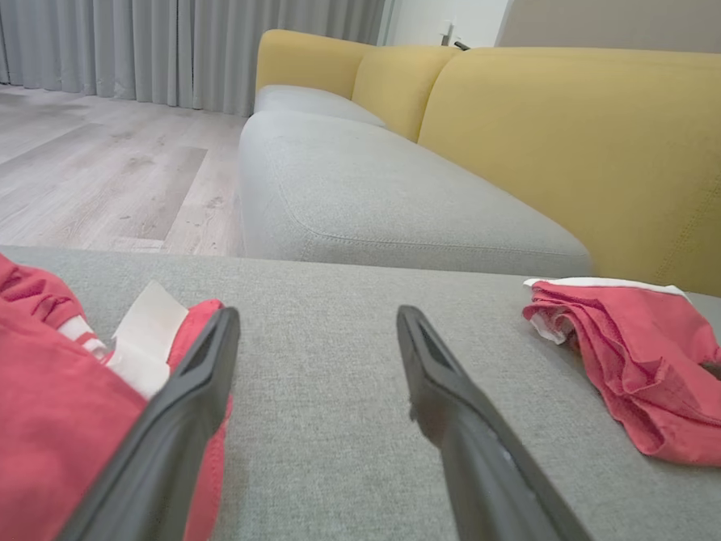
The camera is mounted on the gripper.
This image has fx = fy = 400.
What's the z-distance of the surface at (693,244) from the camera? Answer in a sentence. The camera is separated from the surface at (693,244) by 65.8 cm.
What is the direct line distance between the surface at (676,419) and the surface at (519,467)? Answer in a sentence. The surface at (676,419) and the surface at (519,467) sit about 22.2 cm from each other.
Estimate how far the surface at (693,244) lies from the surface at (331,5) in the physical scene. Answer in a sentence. Between the surface at (331,5) and the surface at (693,244), the distance is 323.8 cm.
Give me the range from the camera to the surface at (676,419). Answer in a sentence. Seen from the camera, the surface at (676,419) lies at a depth of 22.5 cm.
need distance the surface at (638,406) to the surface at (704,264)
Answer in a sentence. From the surface at (638,406) to the surface at (704,264) it is 58.7 cm.
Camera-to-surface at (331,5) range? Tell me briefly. The depth of the surface at (331,5) is 308.8 cm.
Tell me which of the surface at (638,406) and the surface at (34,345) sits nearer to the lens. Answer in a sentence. Looking at the surface at (638,406) and the surface at (34,345), what sits nearer the lens is the surface at (34,345).
